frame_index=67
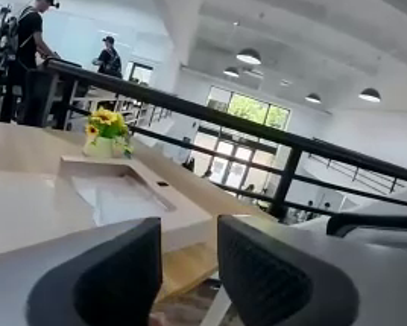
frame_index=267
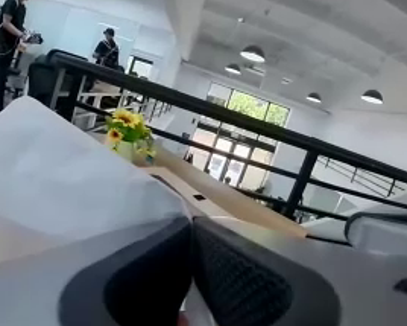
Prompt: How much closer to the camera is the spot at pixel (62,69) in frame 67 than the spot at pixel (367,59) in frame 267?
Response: 3.82 metres

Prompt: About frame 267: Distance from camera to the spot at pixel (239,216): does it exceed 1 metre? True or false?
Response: False

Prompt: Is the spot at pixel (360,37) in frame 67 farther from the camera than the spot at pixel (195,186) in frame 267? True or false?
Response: True

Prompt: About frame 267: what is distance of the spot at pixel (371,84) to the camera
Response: Roughly 5.34 metres

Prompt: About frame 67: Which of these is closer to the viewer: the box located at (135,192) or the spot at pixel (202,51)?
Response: The box located at (135,192)

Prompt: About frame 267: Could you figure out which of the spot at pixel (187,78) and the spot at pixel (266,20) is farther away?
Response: The spot at pixel (187,78)

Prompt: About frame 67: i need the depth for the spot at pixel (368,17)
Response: Roughly 3.47 metres

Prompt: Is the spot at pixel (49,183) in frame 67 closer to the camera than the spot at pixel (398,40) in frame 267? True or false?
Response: True

